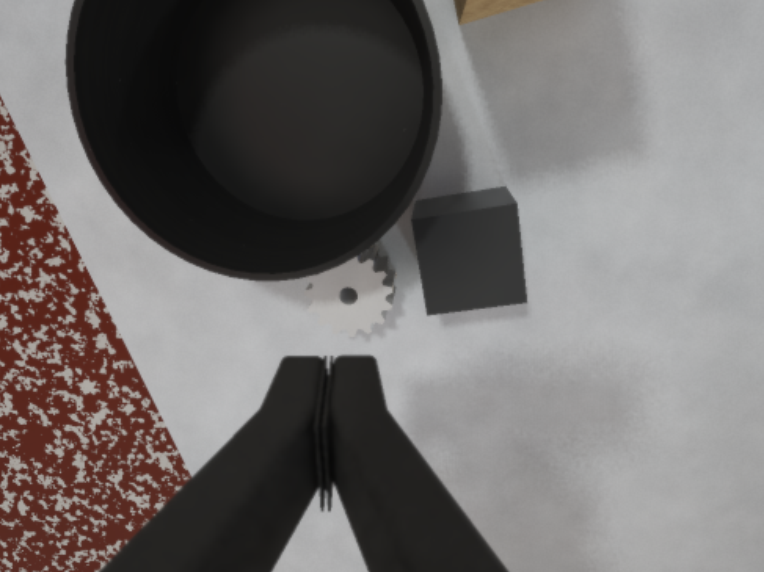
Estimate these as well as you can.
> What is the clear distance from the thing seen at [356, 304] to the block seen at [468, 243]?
1.3cm
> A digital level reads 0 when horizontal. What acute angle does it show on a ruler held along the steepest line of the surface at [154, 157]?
85°
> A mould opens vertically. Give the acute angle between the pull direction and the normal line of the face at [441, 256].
0°
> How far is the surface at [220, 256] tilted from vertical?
2°
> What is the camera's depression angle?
70°
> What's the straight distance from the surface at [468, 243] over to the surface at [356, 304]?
5.3cm
